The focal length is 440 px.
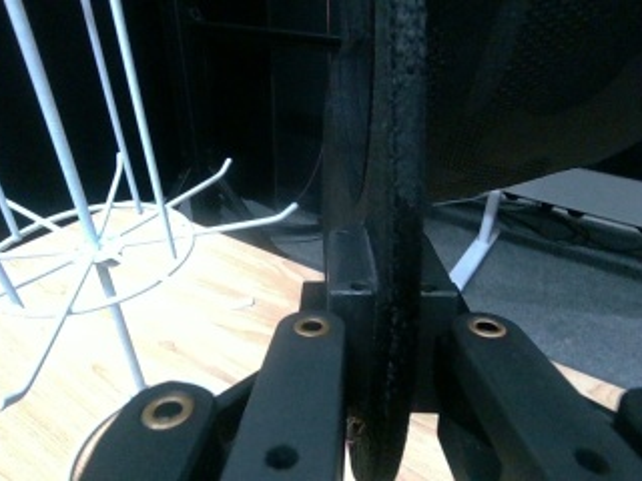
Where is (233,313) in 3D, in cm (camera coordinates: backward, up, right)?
(-49.3, -8.3, -9.8)

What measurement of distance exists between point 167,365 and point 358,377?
1.278 feet

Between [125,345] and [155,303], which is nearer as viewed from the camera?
[125,345]

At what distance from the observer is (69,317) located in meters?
0.479

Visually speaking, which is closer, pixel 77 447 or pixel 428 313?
pixel 428 313

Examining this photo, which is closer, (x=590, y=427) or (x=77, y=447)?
(x=590, y=427)

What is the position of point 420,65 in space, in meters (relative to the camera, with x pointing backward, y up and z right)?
(-0.059, 0.024, 0.014)

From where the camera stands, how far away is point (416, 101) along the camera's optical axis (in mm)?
60

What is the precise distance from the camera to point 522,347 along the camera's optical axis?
69 millimetres

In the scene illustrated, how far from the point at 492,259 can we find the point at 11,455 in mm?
1735

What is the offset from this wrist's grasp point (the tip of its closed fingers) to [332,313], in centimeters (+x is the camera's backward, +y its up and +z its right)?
(3.3, -0.5, -0.9)

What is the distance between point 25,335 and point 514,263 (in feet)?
5.615

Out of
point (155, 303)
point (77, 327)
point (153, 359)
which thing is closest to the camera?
point (153, 359)

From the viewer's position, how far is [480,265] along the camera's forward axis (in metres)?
1.747

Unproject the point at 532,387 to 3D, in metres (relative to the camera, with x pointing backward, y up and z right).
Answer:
(-0.060, -0.021, 0.030)

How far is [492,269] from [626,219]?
0.527 m

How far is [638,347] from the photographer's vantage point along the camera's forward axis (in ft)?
4.523

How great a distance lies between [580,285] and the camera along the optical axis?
1.653m

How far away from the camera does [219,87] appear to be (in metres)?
1.723

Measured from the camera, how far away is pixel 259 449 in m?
0.051

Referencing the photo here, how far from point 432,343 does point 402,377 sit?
0.038 ft

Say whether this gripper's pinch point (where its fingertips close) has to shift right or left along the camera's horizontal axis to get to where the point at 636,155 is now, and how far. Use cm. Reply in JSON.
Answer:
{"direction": "right", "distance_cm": 110.9}

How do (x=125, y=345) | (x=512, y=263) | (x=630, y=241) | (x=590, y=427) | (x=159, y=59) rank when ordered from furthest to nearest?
(x=630, y=241)
(x=512, y=263)
(x=159, y=59)
(x=125, y=345)
(x=590, y=427)

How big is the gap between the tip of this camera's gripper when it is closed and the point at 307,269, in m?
0.459

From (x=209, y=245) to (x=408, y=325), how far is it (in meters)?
0.568

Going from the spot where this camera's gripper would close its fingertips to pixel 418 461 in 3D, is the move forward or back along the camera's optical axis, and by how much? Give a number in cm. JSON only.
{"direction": "forward", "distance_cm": 23.6}

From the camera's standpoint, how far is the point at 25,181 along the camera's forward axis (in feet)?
3.204
